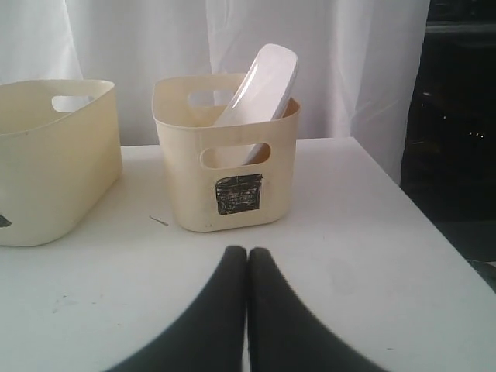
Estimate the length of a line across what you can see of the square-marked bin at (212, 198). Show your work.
Physical span: about 15.0 cm
Edge pixels: (163, 156), (295, 145)
Span in the image = sqrt((295 - 163)^2 + (156 - 145)^2) = 132 px
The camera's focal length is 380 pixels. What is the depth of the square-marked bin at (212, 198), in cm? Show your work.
Depth = focal length * physical span / span in the image = 380 * 15.0 / 132 = 43.2 cm
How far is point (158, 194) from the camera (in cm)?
55.6
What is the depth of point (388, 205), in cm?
50.6
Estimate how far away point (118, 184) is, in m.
0.592
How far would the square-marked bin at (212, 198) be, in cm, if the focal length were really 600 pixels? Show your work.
Depth = focal length * physical span / span in the image = 600 * 15.0 / 132 = 68.2 cm
